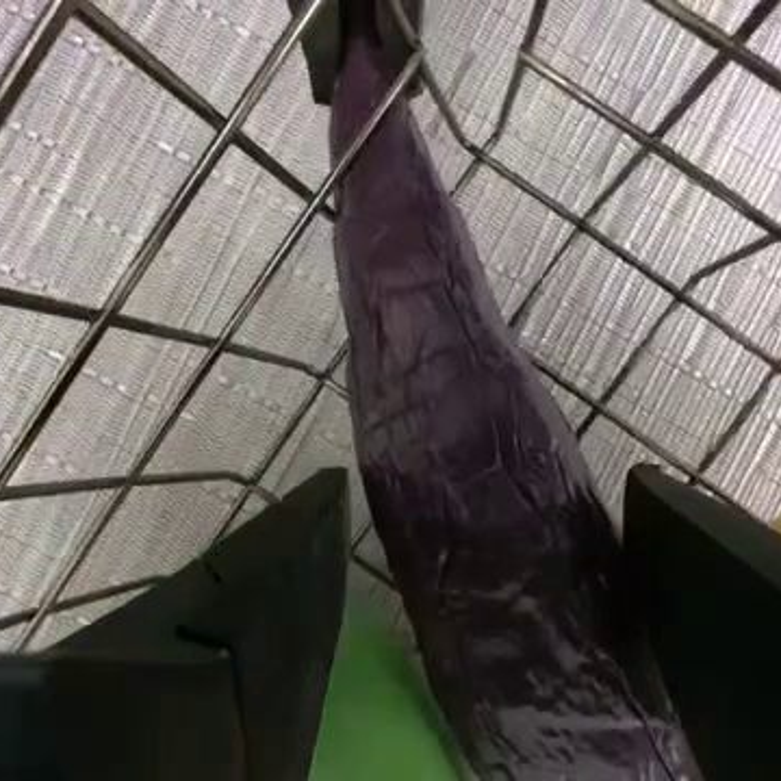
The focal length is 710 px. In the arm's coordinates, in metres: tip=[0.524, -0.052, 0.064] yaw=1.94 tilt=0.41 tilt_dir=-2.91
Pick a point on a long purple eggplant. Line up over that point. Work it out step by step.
Long purple eggplant: at (493, 528)
Going straight down, the gripper lands at: (502, 504)
Error right in the picture ≈ -0.004 m
Error up in the picture ≈ -0.002 m
Picture right, in the arm's axes = (cos(yaw), sin(yaw)) = (cos(1.94), sin(1.94)) = (-0.361, 0.933)
Picture up, in the arm's axes = (-sin(yaw), cos(yaw)) = (-0.933, -0.361)
Move = error right * picture right + error up * picture up = -0.004 * (-0.361, 0.933) + (-0.002) * (-0.933, -0.361) = (0.003, -0.003) m
Goal = tip + move = (0.524, -0.052) + (0.003, -0.003) = (0.527, -0.055) m
Distance to move = sqrt(0.003^2 + (-0.003)^2) = 0.004 m
Lined up before the move (within 0.02 m)? 0.004 < 0.02, so yes
